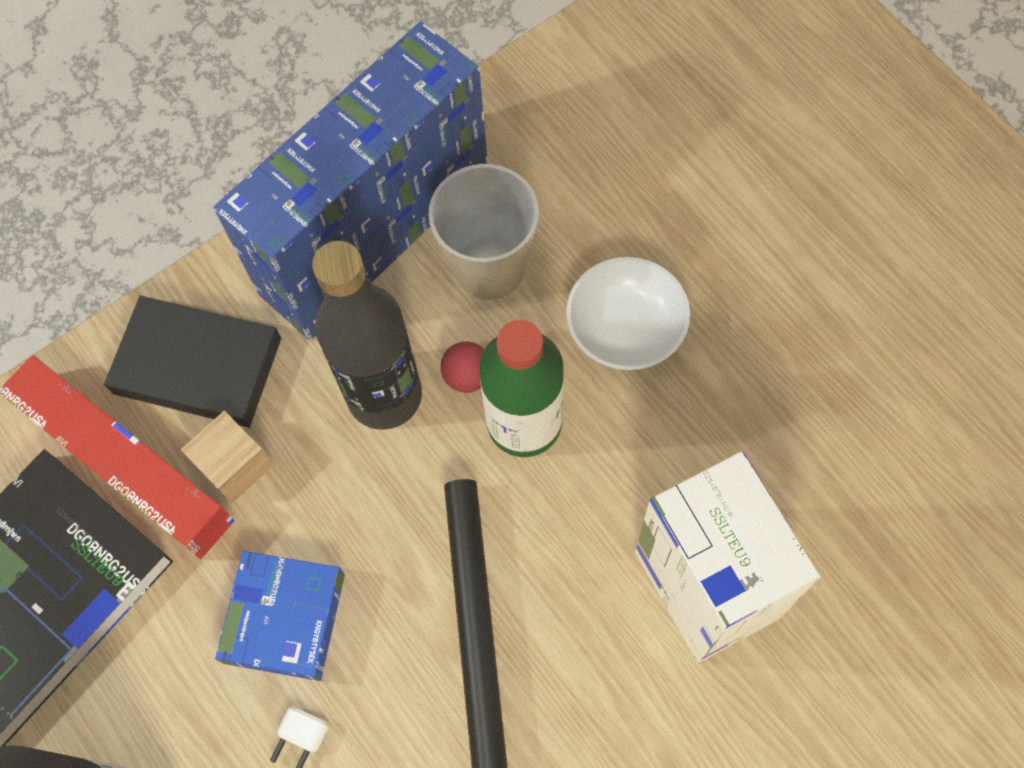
So how far away from us is the box at (x=193, y=360) in this picture?
Answer: around 96.8 cm
How far would I have to move to get from the box at (x=193, y=360) to pixel (x=601, y=325) in a straight line?
Answer: around 32.0 cm
Camera-to-bottle at (x=522, y=389) range?
Answer: around 84.0 cm
distance from camera to pixel (x=661, y=424)?
Answer: around 96.3 cm
Kindly provide the distance between the bottle at (x=522, y=389) and pixel (x=661, y=424).
Answer: around 16.6 cm
